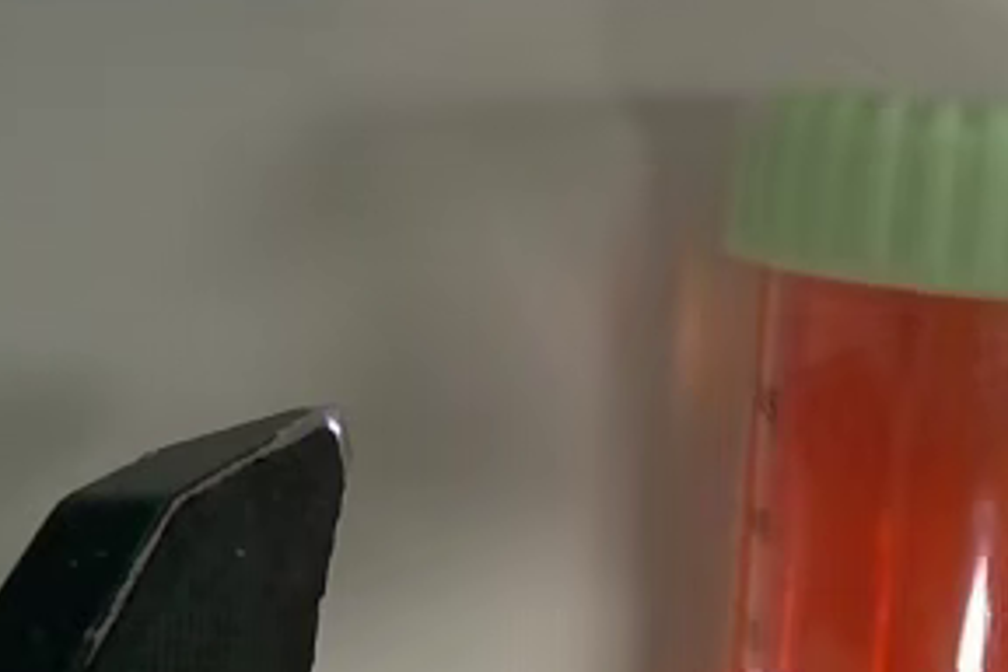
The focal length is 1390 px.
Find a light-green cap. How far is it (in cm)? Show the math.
Location: (929, 194)
Opposite edges: (962, 292), (975, 103)
Size in pixels = sqrt((975 - 962)^2 + (292 - 103)^2) = 189 px
True size ≈ 1.3 cm
Depth = focal length * true size / size in pixels = 1390 * 1.3 / 189 = 9.6 cm
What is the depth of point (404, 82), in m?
0.116
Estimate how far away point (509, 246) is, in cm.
11.9
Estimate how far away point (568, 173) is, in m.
0.118
